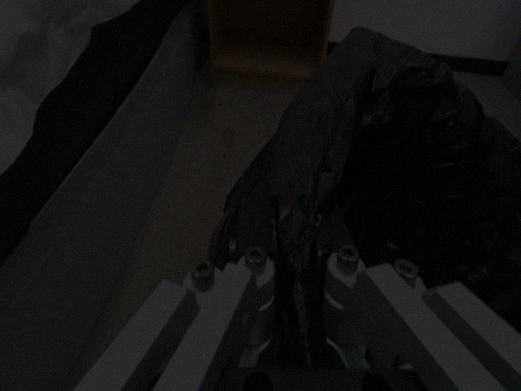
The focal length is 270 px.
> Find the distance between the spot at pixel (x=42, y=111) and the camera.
0.357 m.
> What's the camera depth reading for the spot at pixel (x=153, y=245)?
0.575 m.
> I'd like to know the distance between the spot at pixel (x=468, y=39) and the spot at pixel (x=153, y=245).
1.335 m.
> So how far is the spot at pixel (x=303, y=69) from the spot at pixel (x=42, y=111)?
0.777 m.
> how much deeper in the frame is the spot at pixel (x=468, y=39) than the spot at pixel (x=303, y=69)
0.155 m.
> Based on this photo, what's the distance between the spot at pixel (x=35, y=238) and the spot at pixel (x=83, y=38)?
0.210 m.
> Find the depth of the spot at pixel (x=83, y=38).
0.344 m.
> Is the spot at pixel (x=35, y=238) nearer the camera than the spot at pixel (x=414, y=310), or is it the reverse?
The spot at pixel (x=414, y=310).
